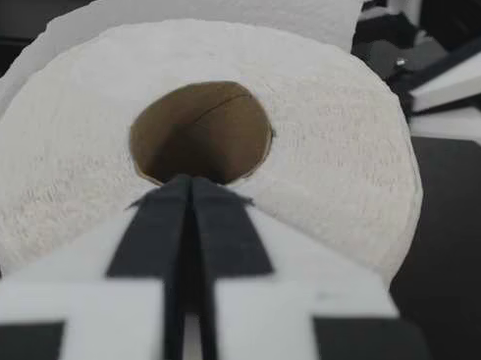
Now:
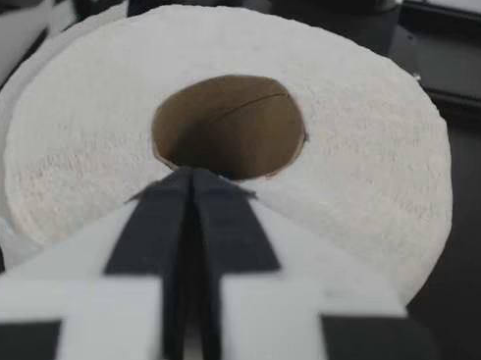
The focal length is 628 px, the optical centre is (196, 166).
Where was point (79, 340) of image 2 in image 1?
on the gripper
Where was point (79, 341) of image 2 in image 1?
on the gripper
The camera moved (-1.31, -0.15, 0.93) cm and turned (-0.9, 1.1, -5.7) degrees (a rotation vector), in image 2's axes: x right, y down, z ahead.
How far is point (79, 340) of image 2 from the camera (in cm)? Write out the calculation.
In image 1: it moves with the camera, so can't triangulate
Estimated depth ≈ 6.1 cm
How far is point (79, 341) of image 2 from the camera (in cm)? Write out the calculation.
In image 1: it moves with the camera, so can't triangulate
Estimated depth ≈ 6.1 cm
